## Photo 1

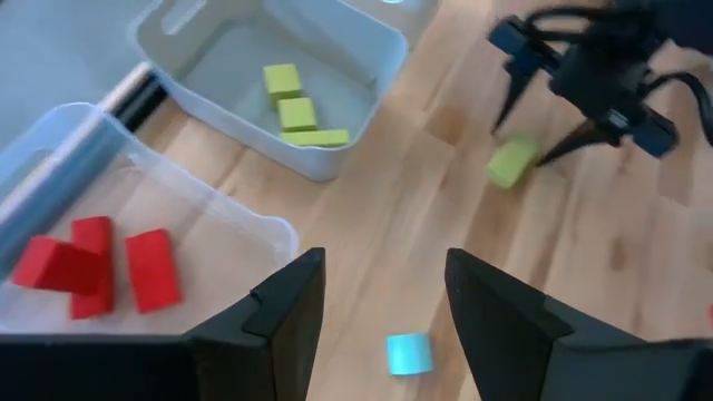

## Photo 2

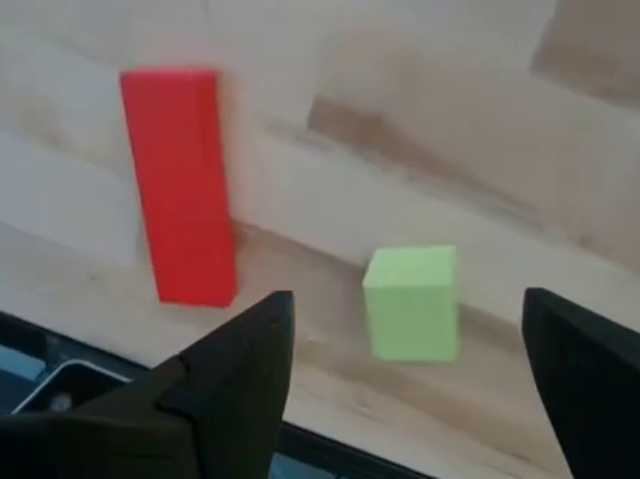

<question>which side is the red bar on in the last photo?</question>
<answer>left</answer>
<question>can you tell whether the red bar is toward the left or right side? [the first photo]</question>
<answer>left</answer>
